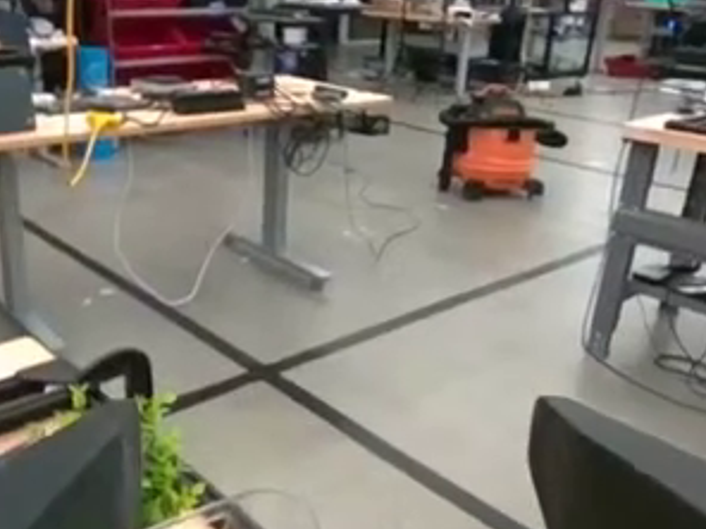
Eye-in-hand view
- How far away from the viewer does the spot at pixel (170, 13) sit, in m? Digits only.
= 5.219
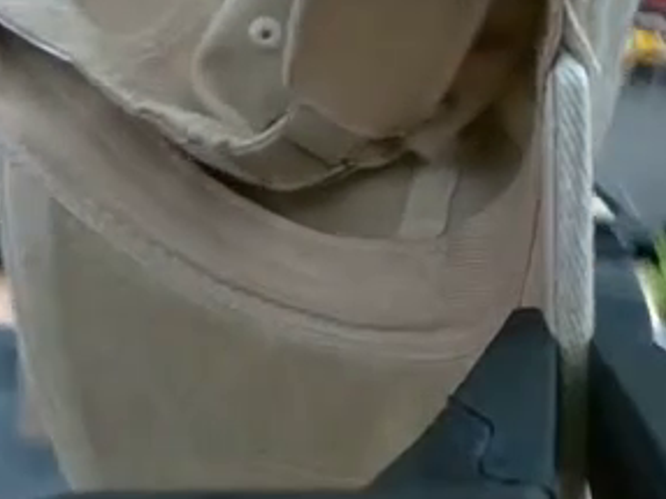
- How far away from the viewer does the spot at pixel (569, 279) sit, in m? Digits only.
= 0.092
